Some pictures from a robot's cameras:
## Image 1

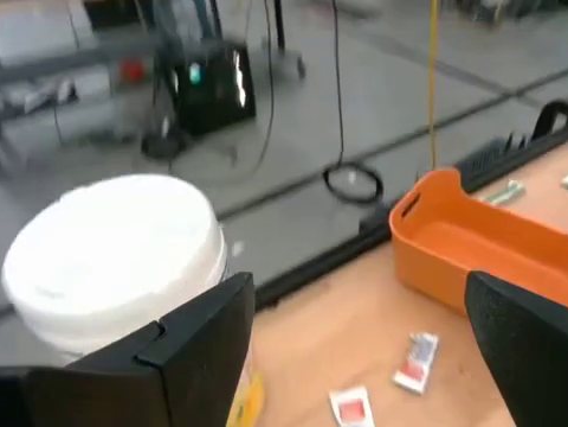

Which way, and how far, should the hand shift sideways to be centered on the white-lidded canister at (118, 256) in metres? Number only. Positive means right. -0.111
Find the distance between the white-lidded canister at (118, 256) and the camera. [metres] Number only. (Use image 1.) 0.188
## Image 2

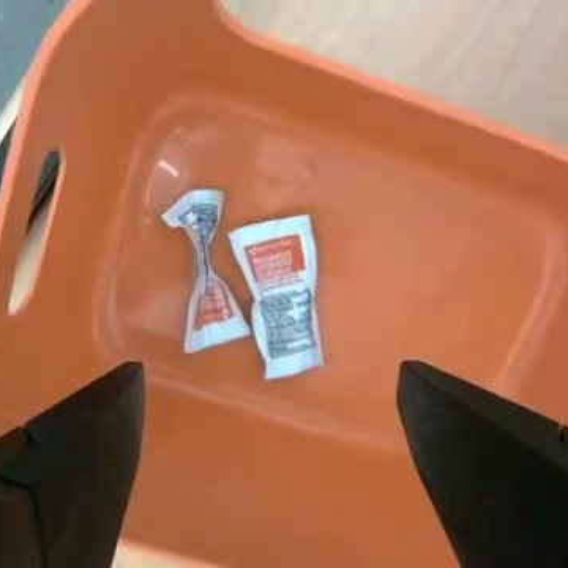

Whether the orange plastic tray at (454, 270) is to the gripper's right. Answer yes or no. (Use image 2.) yes
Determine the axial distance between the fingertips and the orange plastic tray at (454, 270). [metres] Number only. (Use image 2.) 0.091
